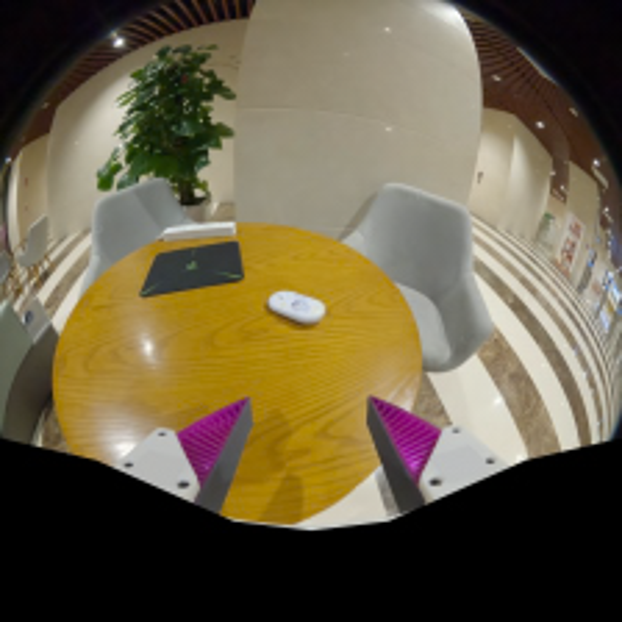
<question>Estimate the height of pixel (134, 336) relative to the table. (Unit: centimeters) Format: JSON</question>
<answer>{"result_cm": 0.0}</answer>
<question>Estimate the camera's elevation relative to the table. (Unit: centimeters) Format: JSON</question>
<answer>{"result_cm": 29.5}</answer>
